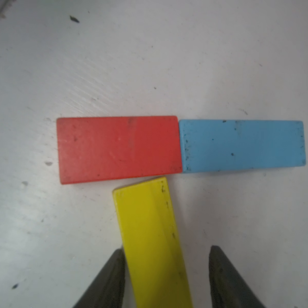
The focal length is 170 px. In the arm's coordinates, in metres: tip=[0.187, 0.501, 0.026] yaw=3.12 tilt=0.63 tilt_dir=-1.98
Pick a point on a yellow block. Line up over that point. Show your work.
Yellow block: at (148, 226)
Spot straight below the gripper: (162, 259)
Error right in the image ~ -0.009 m
Error up in the image ~ 0.017 m
Image right, in the arm's axes = (cos(yaw), sin(yaw)) = (cos(3.12), sin(3.12)) = (-1.000, 0.022)
Image up, in the arm's axes = (-sin(yaw), cos(yaw)) = (-0.022, -1.000)
Move = error right * image right + error up * image up = -0.009 * (-1.000, 0.022) + 0.017 * (-0.022, -1.000) = (0.009, -0.017) m
Target = tip + move = (0.187, 0.501) + (0.009, -0.017) = (0.196, 0.484) m
Distance to move = sqrt(0.009**2 + (-0.017)**2) = 0.019 m
Lined up already (within 0.02 m)? 0.019 < 0.02, so yes
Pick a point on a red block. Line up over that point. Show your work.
Red block: at (118, 149)
Spot straight below the gripper: (162, 259)
Error right in the image ~ -0.025 m
Error up in the image ~ 0.053 m
Image right, in the arm's axes = (cos(yaw), sin(yaw)) = (cos(3.12), sin(3.12)) = (-1.000, 0.022)
Image up, in the arm's axes = (-sin(yaw), cos(yaw)) = (-0.022, -1.000)
Move = error right * image right + error up * image up = -0.025 * (-1.000, 0.022) + 0.053 * (-0.022, -1.000) = (0.024, -0.054) m
Target = tip + move = (0.187, 0.501) + (0.024, -0.054) = (0.211, 0.447) m
Distance to move = sqrt(0.024**2 + (-0.054)**2) = 0.059 m
Lined up already (within 0.02 m)? 0.059 >= 0.02, so no
